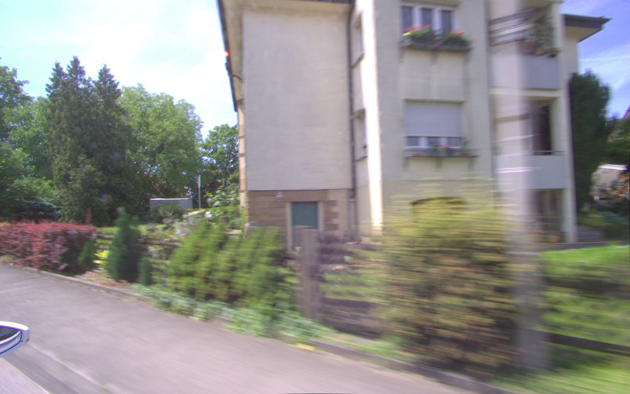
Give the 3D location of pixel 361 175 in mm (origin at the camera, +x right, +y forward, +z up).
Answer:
(1504, 10506, 865)

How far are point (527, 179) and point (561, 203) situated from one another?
10.3m

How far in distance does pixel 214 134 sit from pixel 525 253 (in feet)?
155

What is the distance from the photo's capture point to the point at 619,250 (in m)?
8.18

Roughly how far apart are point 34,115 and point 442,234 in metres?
35.5

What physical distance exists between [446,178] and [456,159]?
0.64 metres

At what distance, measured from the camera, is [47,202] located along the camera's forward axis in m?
17.1

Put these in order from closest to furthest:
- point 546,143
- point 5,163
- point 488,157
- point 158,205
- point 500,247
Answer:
point 500,247, point 488,157, point 546,143, point 5,163, point 158,205

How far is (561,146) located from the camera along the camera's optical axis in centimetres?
1042

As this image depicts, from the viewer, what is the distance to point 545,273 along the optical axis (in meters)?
6.23

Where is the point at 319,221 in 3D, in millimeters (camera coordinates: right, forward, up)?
(144, 10866, -600)

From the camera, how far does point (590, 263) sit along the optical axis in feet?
22.8

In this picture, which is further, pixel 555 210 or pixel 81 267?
pixel 555 210

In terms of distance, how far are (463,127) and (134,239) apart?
9153 millimetres

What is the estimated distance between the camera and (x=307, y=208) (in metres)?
11.0

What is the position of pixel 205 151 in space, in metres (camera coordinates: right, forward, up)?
(-13.72, 40.17, 6.15)

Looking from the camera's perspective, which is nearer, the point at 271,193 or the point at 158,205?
the point at 271,193

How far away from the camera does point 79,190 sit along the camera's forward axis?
19542mm

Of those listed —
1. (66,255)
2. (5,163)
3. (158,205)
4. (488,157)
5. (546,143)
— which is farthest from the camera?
(158,205)

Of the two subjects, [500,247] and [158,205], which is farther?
[158,205]

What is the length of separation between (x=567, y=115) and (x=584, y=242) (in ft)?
13.0

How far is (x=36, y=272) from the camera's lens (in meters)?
6.73

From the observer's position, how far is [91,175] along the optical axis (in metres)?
19.7
